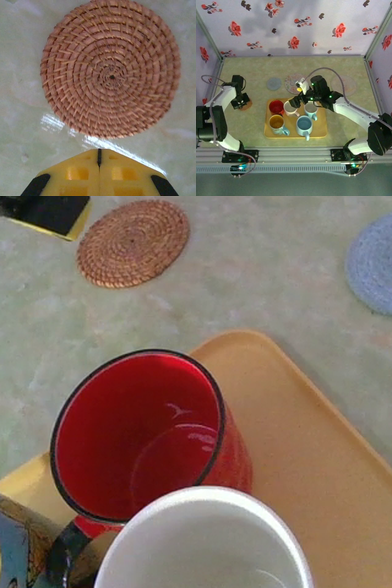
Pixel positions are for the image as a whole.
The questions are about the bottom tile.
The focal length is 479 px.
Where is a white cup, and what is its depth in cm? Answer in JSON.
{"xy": [203, 571], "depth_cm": 23.3}
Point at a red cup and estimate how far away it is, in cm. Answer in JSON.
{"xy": [142, 434], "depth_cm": 29.7}
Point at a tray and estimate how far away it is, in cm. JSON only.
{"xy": [345, 470], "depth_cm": 27.6}
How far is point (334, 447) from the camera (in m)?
0.285
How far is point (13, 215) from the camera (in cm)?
30.8
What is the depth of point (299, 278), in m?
0.367
